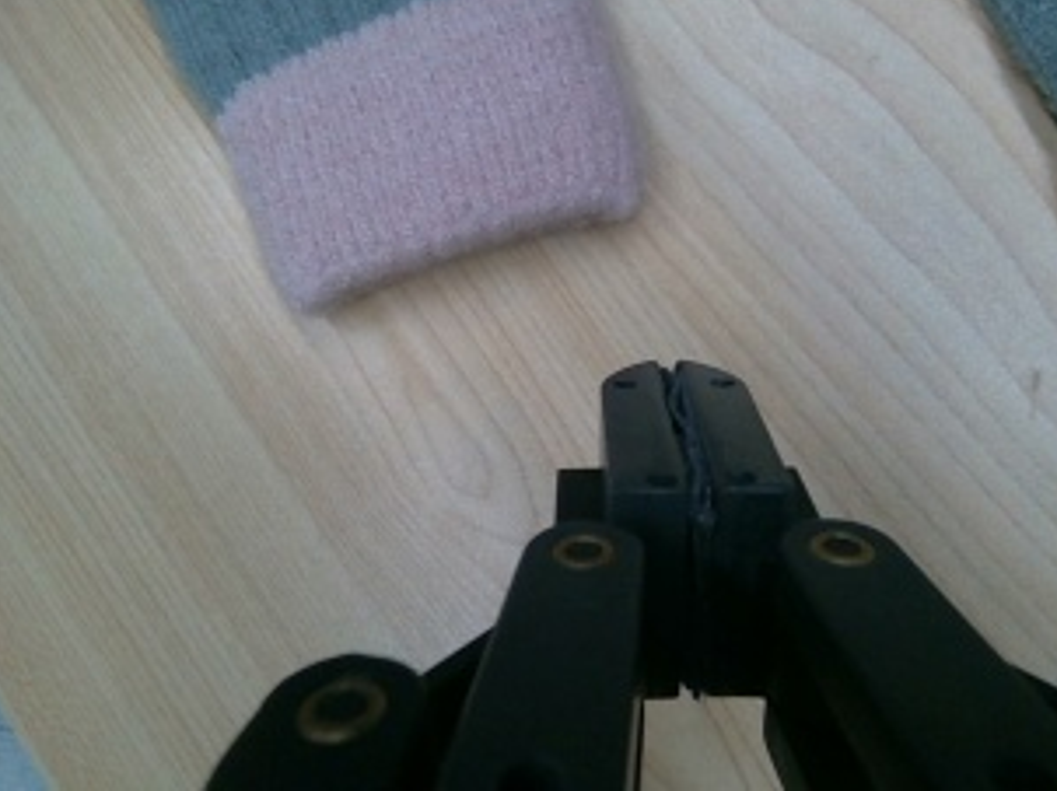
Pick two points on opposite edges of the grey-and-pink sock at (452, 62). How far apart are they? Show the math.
Real size ≈ 8.6 cm
Edges: (218, 131), (601, 19)
Size in the image = √((601 − 218)² + (131 − 19)²) = 399 px
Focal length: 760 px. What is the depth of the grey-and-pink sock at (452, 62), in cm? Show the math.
Depth = focal length × real size / size in the image = 760 × 8.6 / 399 = 16.4 cm
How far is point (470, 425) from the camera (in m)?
0.162
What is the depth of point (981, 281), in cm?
15.7
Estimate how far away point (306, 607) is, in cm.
16.1
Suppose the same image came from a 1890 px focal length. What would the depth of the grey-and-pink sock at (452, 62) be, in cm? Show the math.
Depth = focal length × real size / size in the image = 1890 × 8.6 / 399 = 40.7 cm
